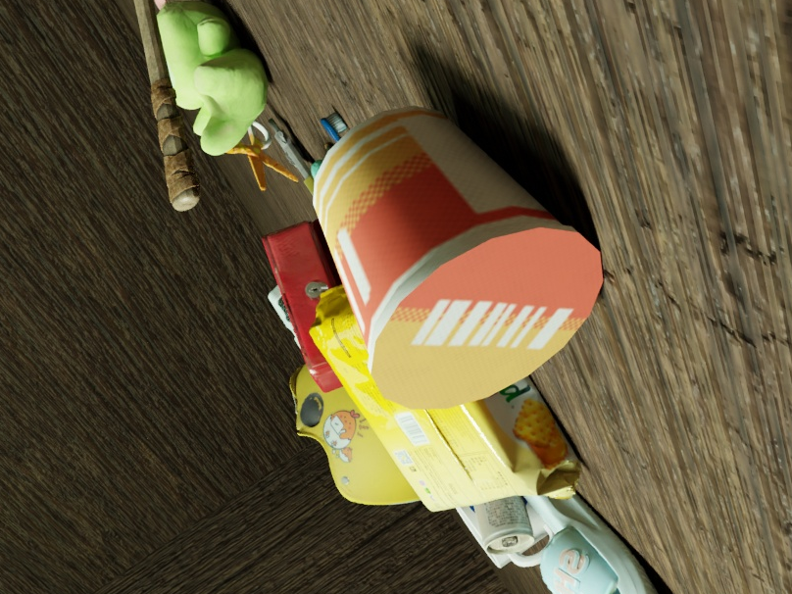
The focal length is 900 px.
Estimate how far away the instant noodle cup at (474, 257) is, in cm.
47.5
